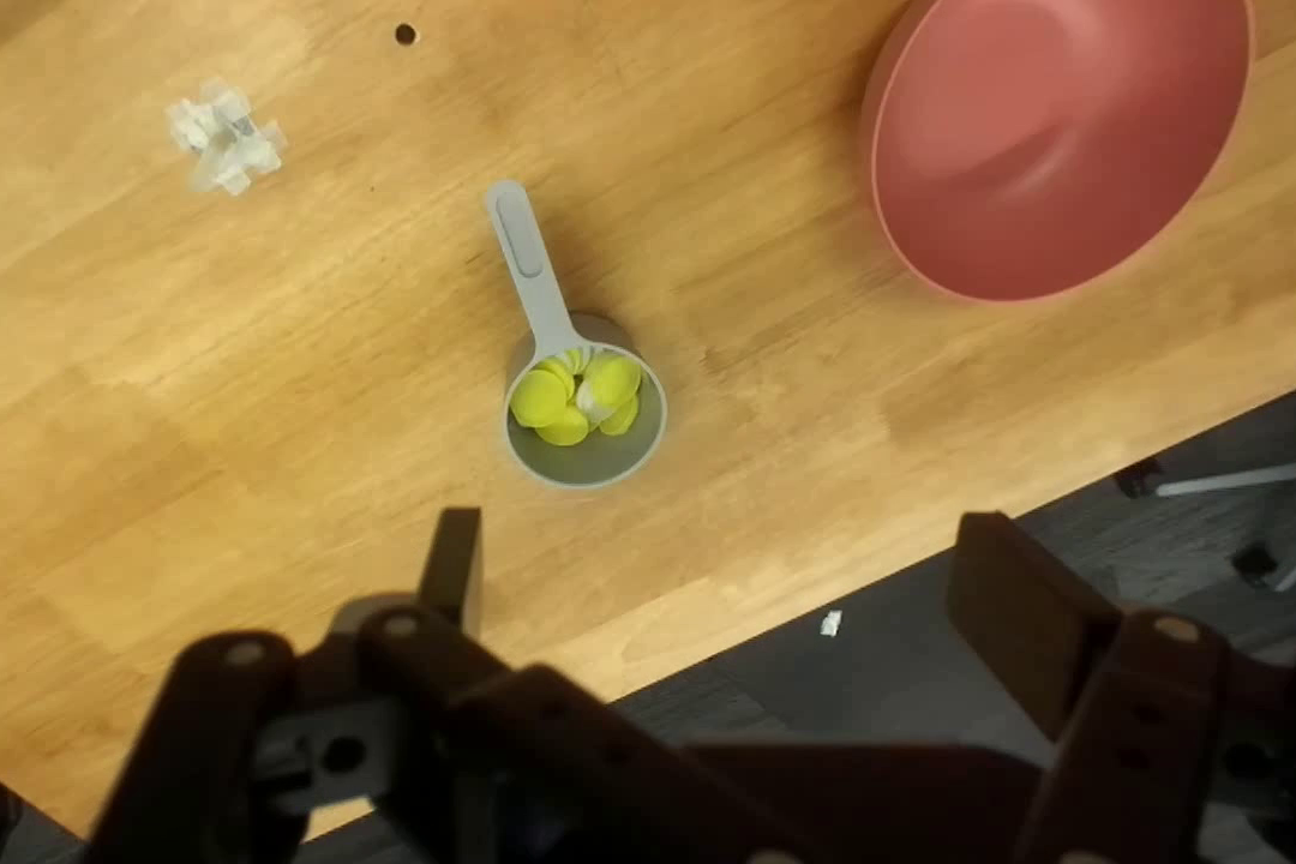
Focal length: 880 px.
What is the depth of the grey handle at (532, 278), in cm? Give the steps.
True size ≈ 8.6 cm
Edges: (495, 182), (560, 351)
Size in pixels = √((560 - 495)² + (351 - 182)²) = 181 px
Depth = focal length · true size / size in pixels = 880 · 8.6 / 181 = 41.8 cm
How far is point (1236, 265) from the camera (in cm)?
51.6
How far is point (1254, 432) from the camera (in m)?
1.541
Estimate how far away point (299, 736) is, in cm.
10.9
